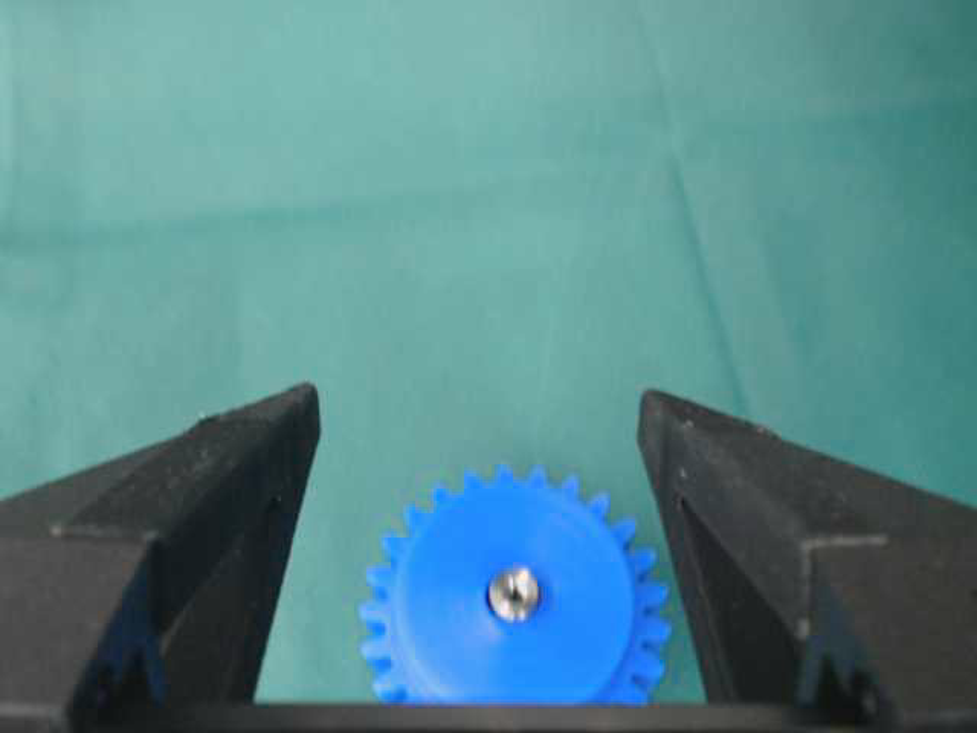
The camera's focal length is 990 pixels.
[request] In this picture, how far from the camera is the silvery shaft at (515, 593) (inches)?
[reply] about 9.4 in
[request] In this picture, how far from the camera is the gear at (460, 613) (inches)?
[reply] about 9.4 in
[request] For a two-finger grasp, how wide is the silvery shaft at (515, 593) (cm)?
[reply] about 1.3 cm
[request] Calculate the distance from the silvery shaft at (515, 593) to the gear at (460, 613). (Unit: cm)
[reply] about 1.4 cm
